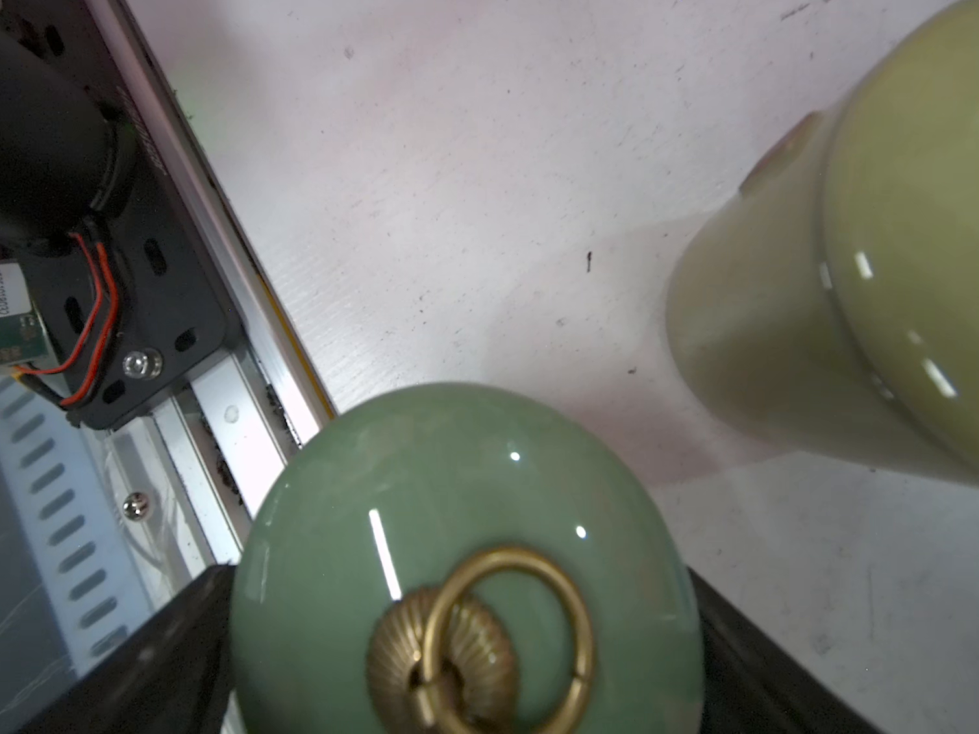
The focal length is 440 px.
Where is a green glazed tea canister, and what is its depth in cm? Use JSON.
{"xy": [462, 583], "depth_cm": 6.0}
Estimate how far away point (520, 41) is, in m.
0.170
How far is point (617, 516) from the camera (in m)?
0.067
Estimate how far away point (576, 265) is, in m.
0.158
